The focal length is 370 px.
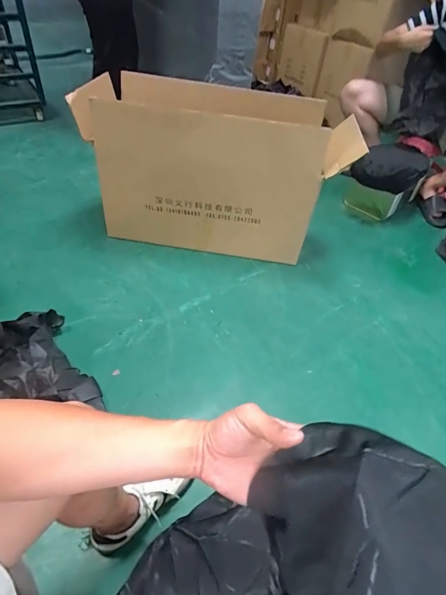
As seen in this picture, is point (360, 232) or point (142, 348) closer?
point (142, 348)

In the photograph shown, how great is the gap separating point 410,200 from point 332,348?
3.455ft

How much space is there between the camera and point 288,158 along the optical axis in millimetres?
1233

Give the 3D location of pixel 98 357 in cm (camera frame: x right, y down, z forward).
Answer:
(-37.3, 18.0, 110.4)

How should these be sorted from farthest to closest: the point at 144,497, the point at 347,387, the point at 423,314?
1. the point at 423,314
2. the point at 347,387
3. the point at 144,497

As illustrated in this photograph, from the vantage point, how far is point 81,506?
0.51 metres

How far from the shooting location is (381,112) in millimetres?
1696

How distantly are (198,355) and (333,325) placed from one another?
0.49 meters

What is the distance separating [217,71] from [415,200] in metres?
1.15

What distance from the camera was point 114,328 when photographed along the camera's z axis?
3.880ft

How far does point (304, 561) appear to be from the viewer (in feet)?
1.07

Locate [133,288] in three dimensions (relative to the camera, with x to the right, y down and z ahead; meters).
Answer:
(-0.315, -0.032, 1.302)

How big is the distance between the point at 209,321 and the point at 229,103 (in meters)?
0.70

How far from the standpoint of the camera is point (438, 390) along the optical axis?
110.3 centimetres

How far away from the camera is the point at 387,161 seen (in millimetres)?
1659

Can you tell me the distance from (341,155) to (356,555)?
1.18m

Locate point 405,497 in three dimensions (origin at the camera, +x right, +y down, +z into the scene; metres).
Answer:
(0.151, 0.165, 0.306)

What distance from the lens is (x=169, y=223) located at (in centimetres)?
140.3

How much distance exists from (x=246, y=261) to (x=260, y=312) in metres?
0.27

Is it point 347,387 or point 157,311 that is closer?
point 347,387

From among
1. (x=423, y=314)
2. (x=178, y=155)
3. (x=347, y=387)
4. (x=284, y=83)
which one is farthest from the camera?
(x=284, y=83)

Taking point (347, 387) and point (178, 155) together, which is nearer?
point (347, 387)

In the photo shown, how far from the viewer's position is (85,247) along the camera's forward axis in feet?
4.61
